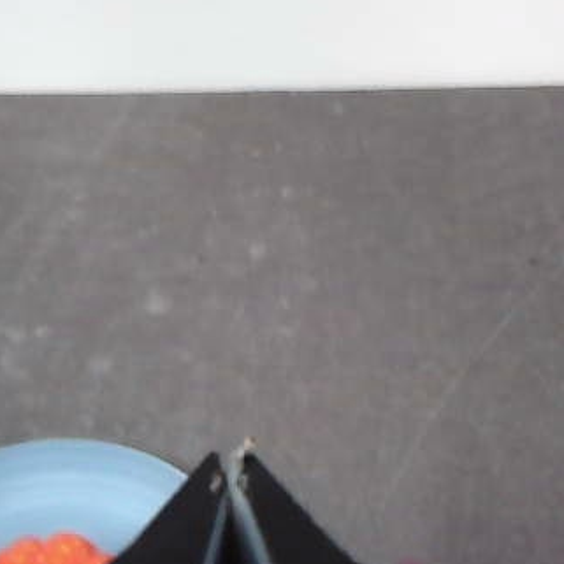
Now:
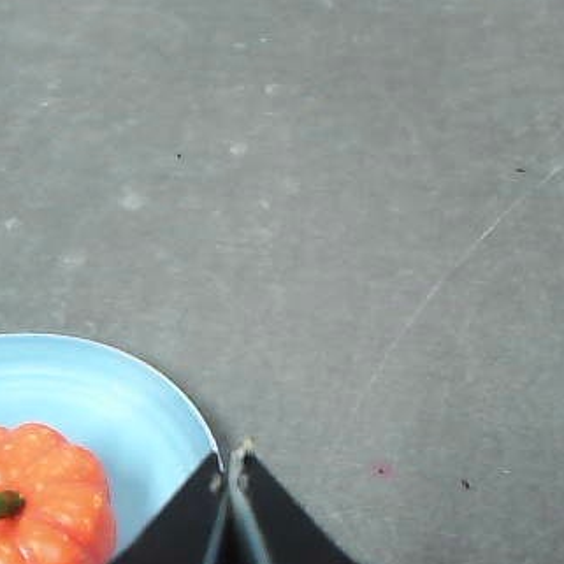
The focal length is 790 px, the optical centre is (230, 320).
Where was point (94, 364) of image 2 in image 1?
[122, 469]
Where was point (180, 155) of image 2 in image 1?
[201, 259]
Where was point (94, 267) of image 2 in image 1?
[121, 372]
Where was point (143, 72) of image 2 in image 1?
[164, 182]
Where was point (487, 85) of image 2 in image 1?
[495, 180]
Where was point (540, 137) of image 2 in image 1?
[550, 229]
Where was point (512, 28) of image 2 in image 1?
[516, 126]
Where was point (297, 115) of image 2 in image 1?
[313, 216]
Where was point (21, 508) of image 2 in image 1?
out of view
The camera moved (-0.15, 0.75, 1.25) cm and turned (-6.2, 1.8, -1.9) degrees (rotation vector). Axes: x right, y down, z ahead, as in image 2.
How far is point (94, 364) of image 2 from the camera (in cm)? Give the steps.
In image 1: (122, 469)
Lens distortion: small
Corrected for the turn = (122, 469) rotated by (6.2, -1.8, 1.9) degrees = (95, 378)
Parallax in y = 378 − 364 = 14 px
Pixels from centre = 378 − 320 = 58 px
Depth = (focal length × move down − pixels from centre × move ahead) / parallax = (790 × 0.75 − 58 × 1.25) / 14 = (592.5 − 72.5) / 14 = 520 / 14 = 37.1 cm
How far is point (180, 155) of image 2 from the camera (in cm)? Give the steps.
In image 1: (201, 259)
Lens distortion: small
Corrected for the turn = (201, 259) rotated by (6.2, -1.8, 1.9) degrees = (179, 170)
Parallax in y = 170 − 155 = 15 px
Pixels from centre = 170 − 320 = -150 px
Depth = (focal length × move down − pixels from centre × move ahead) / parallax = (790 × 0.75 − (-150) × 1.25) / 15 = (592.5 − (-187.5)) / 15 = 780 / 15 = 52.0 cm
